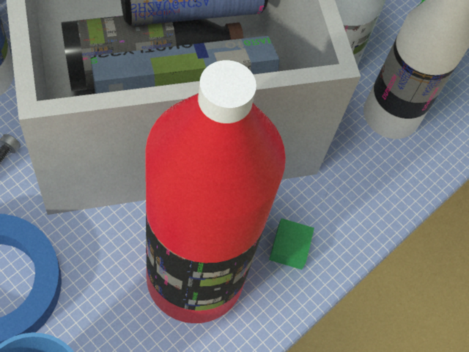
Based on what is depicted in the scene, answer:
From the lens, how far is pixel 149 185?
47.0 cm

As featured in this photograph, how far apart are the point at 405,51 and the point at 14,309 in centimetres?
40.7

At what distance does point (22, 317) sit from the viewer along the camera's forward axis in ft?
2.018

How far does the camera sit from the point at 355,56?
730 mm

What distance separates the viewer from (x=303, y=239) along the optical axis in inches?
26.65

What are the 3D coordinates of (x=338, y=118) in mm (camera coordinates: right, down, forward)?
(89, -49, 636)

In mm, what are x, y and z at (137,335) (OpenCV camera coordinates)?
(-84, 138, 643)

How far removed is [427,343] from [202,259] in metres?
1.114

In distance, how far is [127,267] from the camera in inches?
26.34

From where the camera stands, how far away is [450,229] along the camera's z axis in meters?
1.628

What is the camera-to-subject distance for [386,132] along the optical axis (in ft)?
2.465

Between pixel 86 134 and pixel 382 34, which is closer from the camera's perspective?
pixel 86 134

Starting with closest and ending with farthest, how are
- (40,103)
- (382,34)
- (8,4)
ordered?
(40,103), (8,4), (382,34)

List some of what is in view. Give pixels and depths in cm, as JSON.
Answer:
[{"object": "block", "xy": [292, 243], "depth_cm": 67.4}]

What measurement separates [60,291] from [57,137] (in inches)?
6.19

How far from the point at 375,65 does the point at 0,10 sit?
0.401 meters

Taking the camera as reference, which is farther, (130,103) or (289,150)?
(289,150)

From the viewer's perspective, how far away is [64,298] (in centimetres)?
65.0
